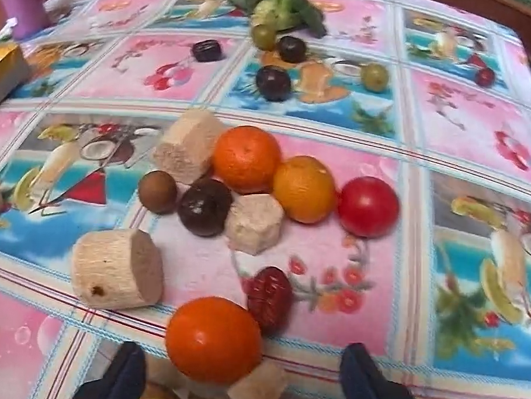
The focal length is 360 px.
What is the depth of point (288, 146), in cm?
21.3
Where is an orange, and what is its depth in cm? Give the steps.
Location: (302, 183)
Edge pixels: (285, 161), (325, 217)
Size in the image = √((325 − 285)² + (217 − 161)²) = 69 px
Actual size ≈ 3.2 cm
Distance = focal length × actual size ÷ size in the image = 360 × 3.2 ÷ 69 = 16.7 cm
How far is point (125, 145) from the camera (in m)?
0.22
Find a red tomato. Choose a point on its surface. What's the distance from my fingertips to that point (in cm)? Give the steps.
Where the fingertips would meet: at (243, 352), depth ≈ 12.9 cm
Red tomato: at (367, 205), depth ≈ 15.9 cm
Ahead = object depth − fingertip depth = 15.9 − 12.9 = 3.0 cm
Right of the fingertips ≈ 5.8 cm
Down from the fingertips ≈ -5.9 cm
Total distance = √(ahead² + right² + down²) = √(3.0² + 5.8² + (-5.9)²) = 8.8 cm
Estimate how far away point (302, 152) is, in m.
0.21
